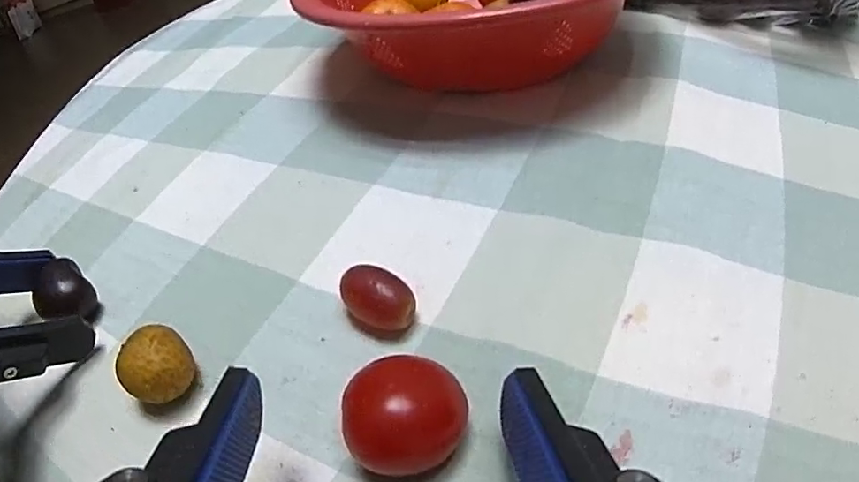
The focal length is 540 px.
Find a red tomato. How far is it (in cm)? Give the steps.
Pixel: (402, 408)
Opposite edges: (341, 415), (467, 415)
Apparent span = 467 - 341 = 126 px
True span ~ 3.1 cm
Depth = focal length * true span / apparent span = 540 * 3.1 / 126 = 13.3 cm
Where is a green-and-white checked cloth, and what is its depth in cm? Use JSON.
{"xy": [795, 264], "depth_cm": 14.4}
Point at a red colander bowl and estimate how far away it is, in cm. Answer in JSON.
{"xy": [481, 49], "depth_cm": 21.0}
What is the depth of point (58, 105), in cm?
189.1
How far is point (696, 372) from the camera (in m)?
0.13
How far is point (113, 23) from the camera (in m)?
2.49
